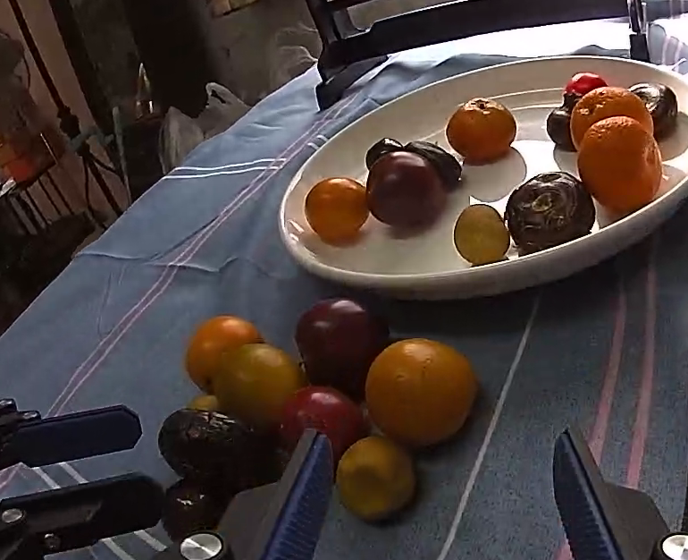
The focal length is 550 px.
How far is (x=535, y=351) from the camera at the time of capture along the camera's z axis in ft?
0.682

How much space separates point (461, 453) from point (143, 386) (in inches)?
7.83

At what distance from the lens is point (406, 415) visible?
17.6 cm

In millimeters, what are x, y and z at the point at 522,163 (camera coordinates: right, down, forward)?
(106, -72, 316)

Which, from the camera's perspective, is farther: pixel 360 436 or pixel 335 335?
pixel 335 335

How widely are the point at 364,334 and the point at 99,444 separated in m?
0.121

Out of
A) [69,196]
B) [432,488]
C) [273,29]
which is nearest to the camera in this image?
[432,488]

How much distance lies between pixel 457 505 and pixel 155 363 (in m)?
0.213

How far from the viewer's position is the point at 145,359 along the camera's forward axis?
1.066ft

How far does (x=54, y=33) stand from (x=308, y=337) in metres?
2.167

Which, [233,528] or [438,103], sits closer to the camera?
[233,528]

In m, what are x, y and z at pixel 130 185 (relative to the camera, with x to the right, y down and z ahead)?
(-0.797, -0.345, 1.905)

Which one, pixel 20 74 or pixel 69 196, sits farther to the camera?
pixel 69 196

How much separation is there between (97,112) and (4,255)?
215.0cm

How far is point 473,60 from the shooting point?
537 millimetres

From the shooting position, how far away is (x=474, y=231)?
0.242 meters

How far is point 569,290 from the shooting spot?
0.740 feet

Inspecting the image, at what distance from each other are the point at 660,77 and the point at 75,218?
3178 mm

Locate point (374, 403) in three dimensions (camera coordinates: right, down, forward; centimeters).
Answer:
(1.0, 4.2, 18.5)

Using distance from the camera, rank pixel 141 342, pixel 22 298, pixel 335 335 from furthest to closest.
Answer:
pixel 22 298 > pixel 141 342 > pixel 335 335

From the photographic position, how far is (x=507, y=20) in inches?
20.12

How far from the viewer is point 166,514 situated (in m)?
0.185

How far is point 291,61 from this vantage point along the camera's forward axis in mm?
1301
